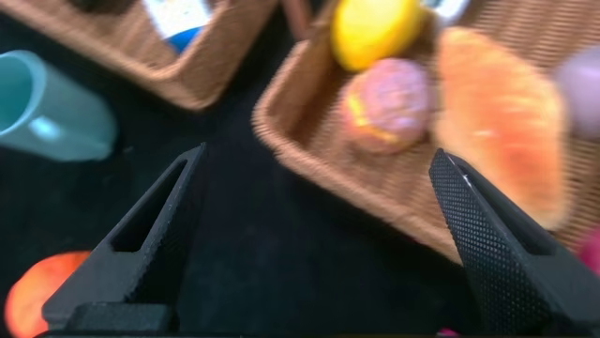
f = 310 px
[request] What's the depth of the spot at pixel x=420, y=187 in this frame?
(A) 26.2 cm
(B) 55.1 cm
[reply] A
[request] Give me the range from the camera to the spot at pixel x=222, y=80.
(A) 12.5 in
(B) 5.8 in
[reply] A
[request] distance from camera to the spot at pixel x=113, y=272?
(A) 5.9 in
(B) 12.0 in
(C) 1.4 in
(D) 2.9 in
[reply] D
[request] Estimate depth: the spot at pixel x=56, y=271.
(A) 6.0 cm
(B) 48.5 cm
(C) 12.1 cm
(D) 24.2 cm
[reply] D
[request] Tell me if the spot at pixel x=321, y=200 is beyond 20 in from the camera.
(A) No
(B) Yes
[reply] A
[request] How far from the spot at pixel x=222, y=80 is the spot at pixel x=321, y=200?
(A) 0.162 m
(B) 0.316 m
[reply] A
